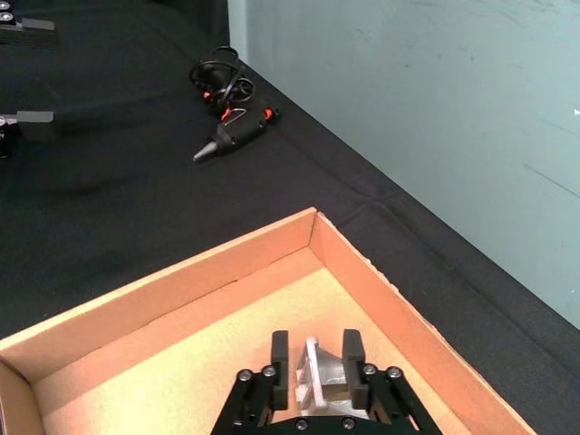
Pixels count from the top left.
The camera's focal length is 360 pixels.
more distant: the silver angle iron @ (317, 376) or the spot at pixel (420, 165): The spot at pixel (420, 165)
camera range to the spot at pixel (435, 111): 598 mm
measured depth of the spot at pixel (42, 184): 295 mm
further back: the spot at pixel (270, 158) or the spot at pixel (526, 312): The spot at pixel (270, 158)
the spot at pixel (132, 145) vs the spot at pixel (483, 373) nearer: The spot at pixel (483, 373)
